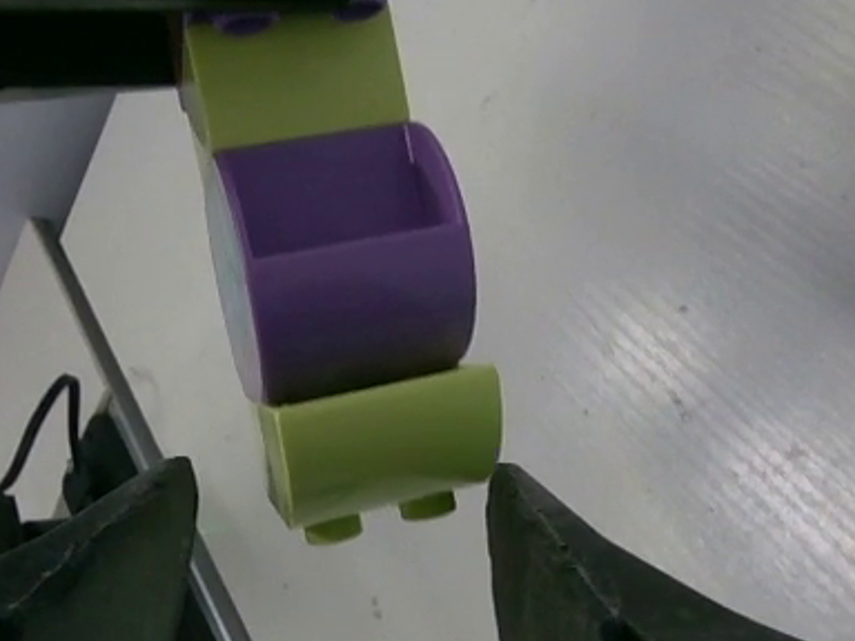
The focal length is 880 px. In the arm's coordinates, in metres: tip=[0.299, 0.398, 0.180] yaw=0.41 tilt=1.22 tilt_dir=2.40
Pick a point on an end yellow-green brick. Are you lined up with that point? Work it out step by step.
End yellow-green brick: at (386, 446)
Going straight down, the gripper lands at: (755, 492)
Offset right in the image ≈ 0.027 m, ignoring height (the point only appears left of the landing spot because of the viewpoint)
Offset up in the image ≈ 0.004 m
Image right, in the arm's axes = (cos(yaw), sin(yaw)) = (cos(0.41), sin(0.41)) = (0.917, 0.399)
Image up, in the arm's axes = (-sin(yaw), cos(yaw)) = (-0.399, 0.917)
Move = offset right × image right + offset up × image up = 0.027 × (0.917, 0.399) + 0.004 × (-0.399, 0.917) = (0.023, 0.014) m
Goal = tip + move = (0.299, 0.398) + (0.023, 0.014) = (0.322, 0.412) m
Distance to move = √(0.023² + 0.014²) = 0.027 m
Lined up (within 0.02 m)? 0.027 ≥ 0.02, so no
